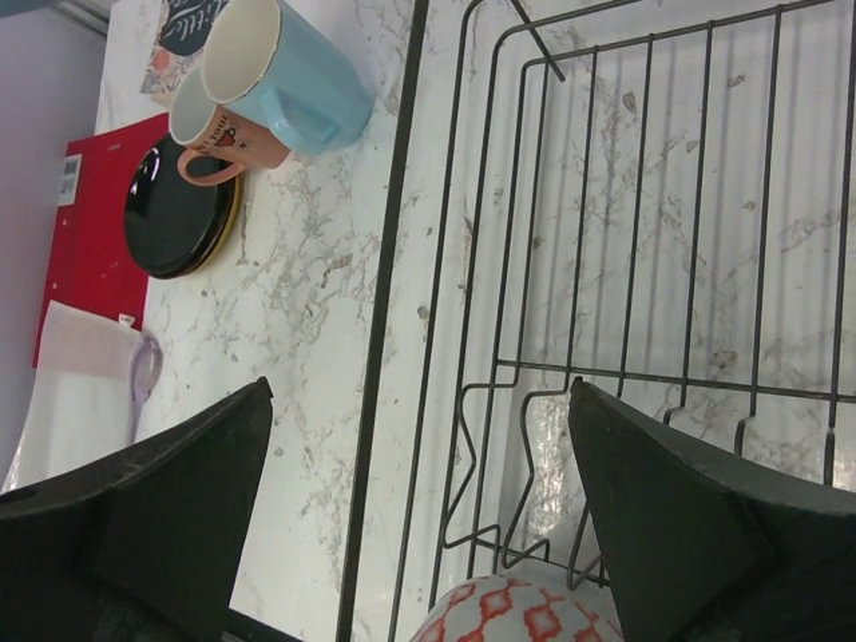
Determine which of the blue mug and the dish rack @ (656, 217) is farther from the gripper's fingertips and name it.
the blue mug

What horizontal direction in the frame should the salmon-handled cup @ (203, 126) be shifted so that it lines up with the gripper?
right

